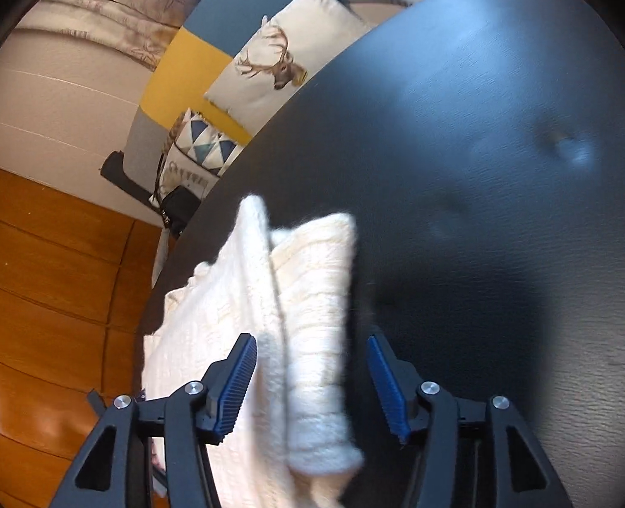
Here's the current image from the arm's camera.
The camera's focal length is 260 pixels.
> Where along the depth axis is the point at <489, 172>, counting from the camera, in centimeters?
9.8
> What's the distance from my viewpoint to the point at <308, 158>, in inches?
8.8
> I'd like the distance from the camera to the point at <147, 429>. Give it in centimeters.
5.4
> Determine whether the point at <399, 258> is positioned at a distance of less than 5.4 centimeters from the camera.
nope
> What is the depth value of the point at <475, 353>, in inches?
3.2
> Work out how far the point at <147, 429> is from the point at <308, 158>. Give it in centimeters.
22.7
